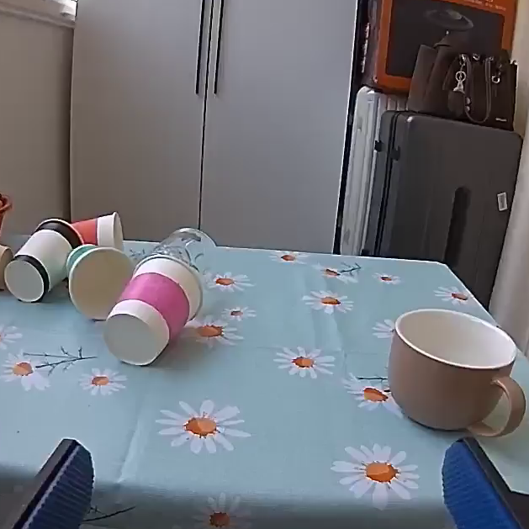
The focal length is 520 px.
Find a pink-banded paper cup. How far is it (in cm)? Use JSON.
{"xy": [150, 313], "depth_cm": 43.0}
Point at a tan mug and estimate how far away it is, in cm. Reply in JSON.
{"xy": [449, 370], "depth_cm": 34.6}
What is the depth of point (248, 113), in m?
1.73
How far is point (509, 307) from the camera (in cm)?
136.8
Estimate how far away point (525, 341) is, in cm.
131.5
